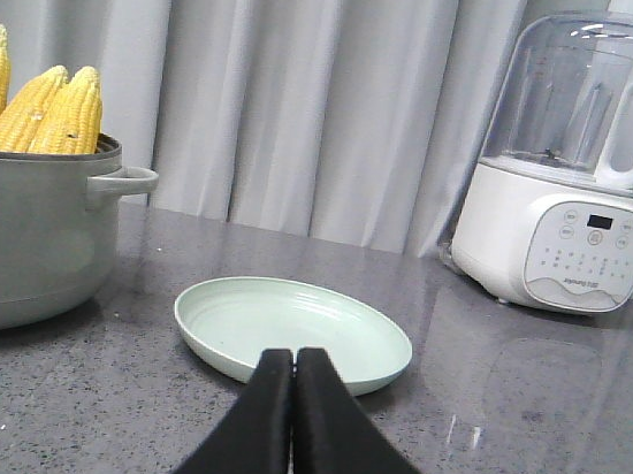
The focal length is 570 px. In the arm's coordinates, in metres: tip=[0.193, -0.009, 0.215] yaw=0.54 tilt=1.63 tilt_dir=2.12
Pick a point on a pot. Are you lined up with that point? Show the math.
Pot: pixel (24, 223)
Spot straight below the gripper: below the image
Gap right in the image ≈ -0.167 m
Gap up in the image ≈ 0.262 m
Image right, in the arm's axes = (cos(yaw), sin(yaw)) = (cos(0.54), sin(0.54)) = (0.858, 0.514)
Image up, in the arm's axes = (-sin(yaw), cos(yaw)) = (-0.514, 0.858)
Move = gap right * image right + gap up * image up = -0.167 * (0.858, 0.514) + 0.262 * (-0.514, 0.858) = (-0.278, 0.139) m
New position = tip + move = (0.193, -0.009) + (-0.278, 0.139) = (-0.085, 0.130) m
Length of the move = sqrt((-0.278)^2 + 0.139^2) = 0.311 m
Lined up (within 0.02 m)? 0.311 >= 0.02, so no
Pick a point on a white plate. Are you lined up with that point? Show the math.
White plate: pixel (234, 318)
Spot straight below the gripper: below the image
Gap right in the image ≈ -0.024 m
Gap up in the image ≈ 0.359 m
Image right, in the arm's axes = (cos(yaw), sin(yaw)) = (cos(0.54), sin(0.54)) = (0.858, 0.514)
Image up, in the arm's axes = (-sin(yaw), cos(yaw)) = (-0.514, 0.858)
Move = gap right * image right + gap up * image up = -0.024 * (0.858, 0.514) + 0.359 * (-0.514, 0.858) = (-0.205, 0.296) m
New position = tip + move = (0.193, -0.009) + (-0.205, 0.296) = (-0.012, 0.287) m
Length of the move = sqrt((-0.205)^2 + 0.296^2) = 0.360 m
Lined up (within 0.02 m)? 0.360 >= 0.02, so no
